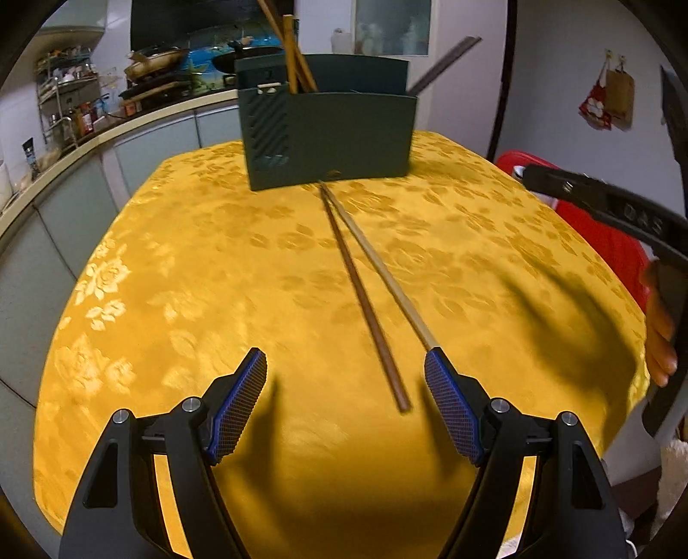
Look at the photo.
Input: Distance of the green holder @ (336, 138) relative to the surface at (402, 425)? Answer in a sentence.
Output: My estimate is 285 mm.
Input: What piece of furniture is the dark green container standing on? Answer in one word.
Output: table
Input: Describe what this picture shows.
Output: A gripper with two ridged fingertips faces a table with a yellow floral cover, where two sticks lie in front of a dark green container holding more sticks, with a kitchen counter in the background and a hand holding another device at the right.
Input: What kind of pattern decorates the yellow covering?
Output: a floral pattern
